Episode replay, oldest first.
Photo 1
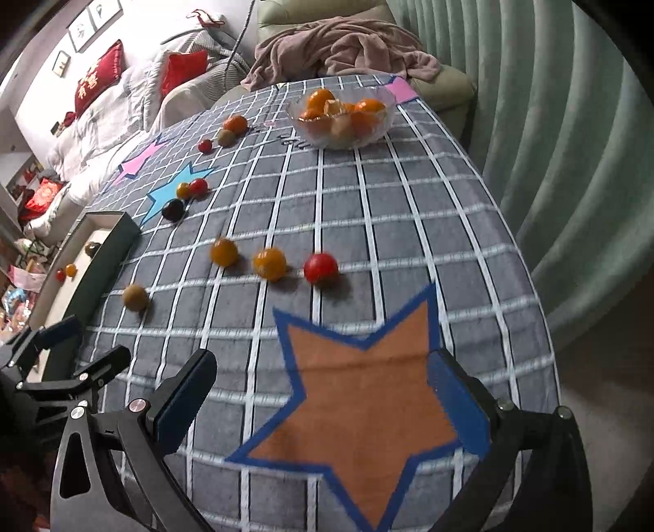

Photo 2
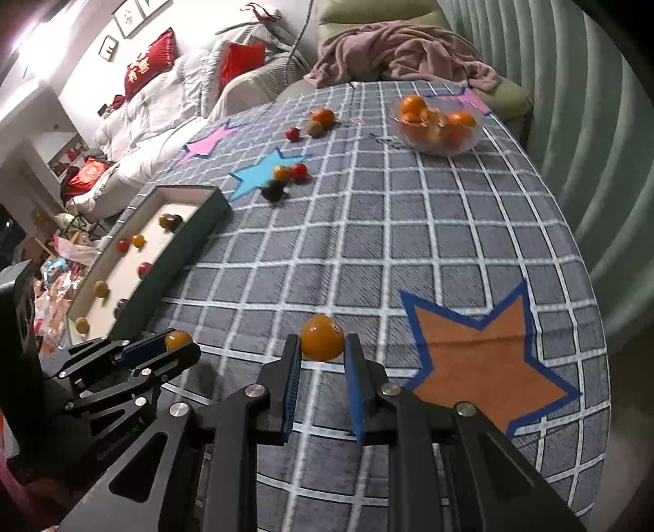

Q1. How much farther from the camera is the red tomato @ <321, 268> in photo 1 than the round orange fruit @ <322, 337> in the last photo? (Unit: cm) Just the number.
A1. 3.9

